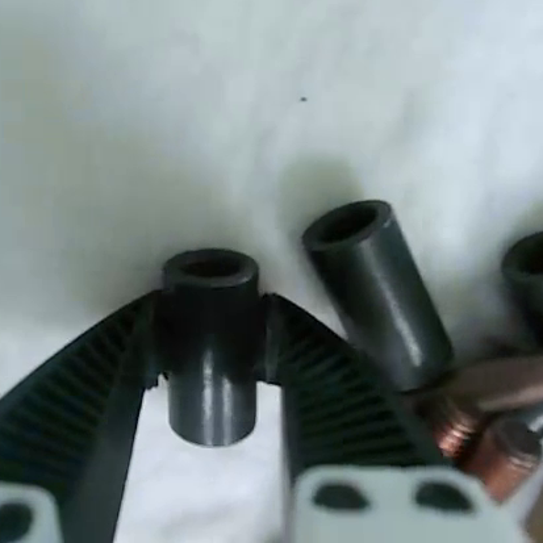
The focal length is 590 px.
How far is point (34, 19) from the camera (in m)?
0.110
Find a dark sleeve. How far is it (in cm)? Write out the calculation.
Position in the image: (211, 385)
Edge pixels: (216, 249), (216, 446)
Span in the image = 446 - 249 = 197 px
Real span ~ 4.0 cm
Depth = focal length * real span / span in the image = 590 * 4.0 / 197 = 12.0 cm
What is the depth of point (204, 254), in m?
0.124
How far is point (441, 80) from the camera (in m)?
0.125
